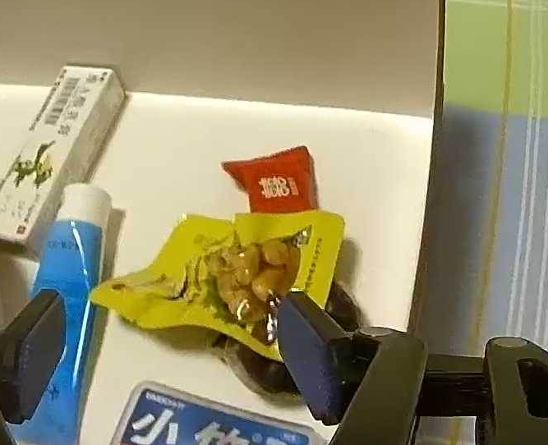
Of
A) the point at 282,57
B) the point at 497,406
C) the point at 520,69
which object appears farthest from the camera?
the point at 520,69

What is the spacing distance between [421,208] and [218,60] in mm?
141

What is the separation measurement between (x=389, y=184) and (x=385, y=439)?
0.867 ft

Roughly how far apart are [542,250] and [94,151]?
26.2 cm

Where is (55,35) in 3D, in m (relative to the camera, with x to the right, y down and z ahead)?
(-0.134, -0.116, 0.353)

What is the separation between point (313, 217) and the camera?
290mm

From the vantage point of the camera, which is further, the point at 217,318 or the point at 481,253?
the point at 481,253

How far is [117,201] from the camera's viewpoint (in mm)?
348

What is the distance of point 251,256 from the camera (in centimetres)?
27.7

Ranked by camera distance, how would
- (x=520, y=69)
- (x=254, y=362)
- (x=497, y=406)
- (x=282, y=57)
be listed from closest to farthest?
(x=497, y=406), (x=254, y=362), (x=282, y=57), (x=520, y=69)

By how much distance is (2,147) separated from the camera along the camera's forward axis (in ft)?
1.26

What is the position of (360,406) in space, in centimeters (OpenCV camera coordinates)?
(1.2, 2.4, 7.9)

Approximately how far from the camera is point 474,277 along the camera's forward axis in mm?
297

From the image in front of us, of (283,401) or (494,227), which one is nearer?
(283,401)

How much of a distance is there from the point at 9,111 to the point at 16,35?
0.06 m

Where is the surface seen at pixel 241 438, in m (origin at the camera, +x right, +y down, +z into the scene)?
(-0.011, 0.087, 0.239)

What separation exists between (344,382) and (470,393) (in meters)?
0.02

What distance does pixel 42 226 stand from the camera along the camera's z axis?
0.32m

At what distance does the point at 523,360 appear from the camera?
0.287ft

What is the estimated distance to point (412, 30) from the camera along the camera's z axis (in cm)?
28.8

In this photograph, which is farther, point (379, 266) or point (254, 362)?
point (379, 266)

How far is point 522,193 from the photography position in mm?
316

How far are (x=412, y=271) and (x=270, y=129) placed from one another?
0.397 feet
